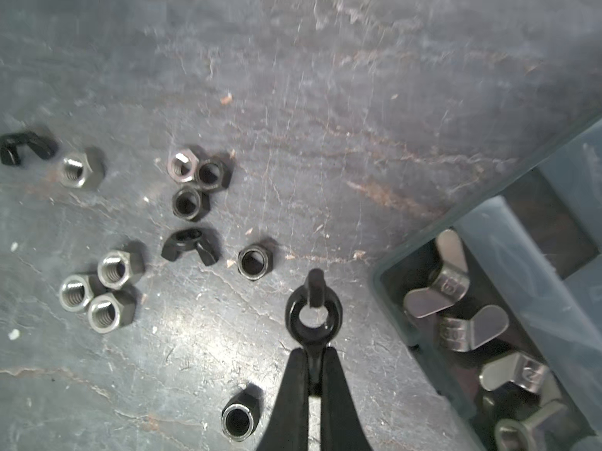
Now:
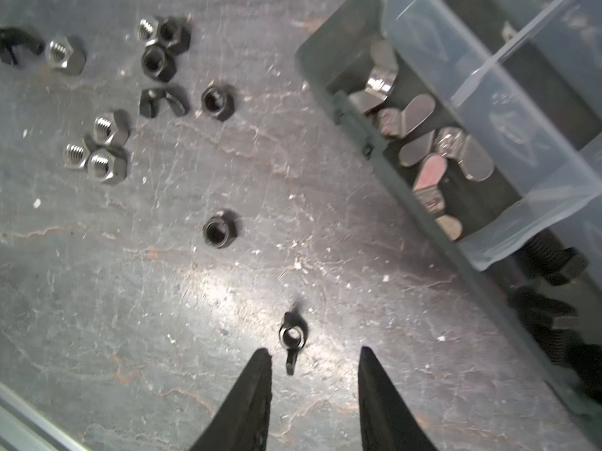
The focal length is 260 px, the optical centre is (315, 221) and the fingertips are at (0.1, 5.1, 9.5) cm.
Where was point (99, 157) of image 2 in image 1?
[105, 302]
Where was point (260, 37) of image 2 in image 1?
[311, 192]
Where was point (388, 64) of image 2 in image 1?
[457, 262]
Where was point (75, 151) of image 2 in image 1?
[76, 288]
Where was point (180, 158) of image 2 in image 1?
[202, 311]
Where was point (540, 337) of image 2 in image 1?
out of view
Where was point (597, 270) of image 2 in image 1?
out of view
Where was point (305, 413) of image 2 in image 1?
out of view
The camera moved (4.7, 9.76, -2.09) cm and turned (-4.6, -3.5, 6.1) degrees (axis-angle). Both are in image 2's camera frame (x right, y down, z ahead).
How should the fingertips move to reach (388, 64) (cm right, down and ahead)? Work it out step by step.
Same point in image 1: (457, 262)
Lens distortion: small, but non-square pixels can throw off triangulation
Depth ≈ 17.5 cm
Right of the camera ≈ 4.9 cm
Down from the camera ≈ -9.9 cm
Offset = (right, down, depth) − fingertips = (4.9, -9.9, 17.5) − (0.1, 5.1, 9.5) = (4.8, -15.0, 8.0) cm
Between the fingers? no
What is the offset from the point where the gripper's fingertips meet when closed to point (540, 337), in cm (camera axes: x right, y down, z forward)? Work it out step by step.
Same point in image 1: out of view, so can't triangulate
Depth ≈ 16.0 cm
Right of the camera ≈ 13.9 cm
Down from the camera ≈ 6.7 cm
Offset = (right, down, depth) − fingertips = (13.9, 6.7, 16.0) − (0.1, 5.1, 9.5) = (13.8, 1.6, 6.5) cm
Between the fingers? no
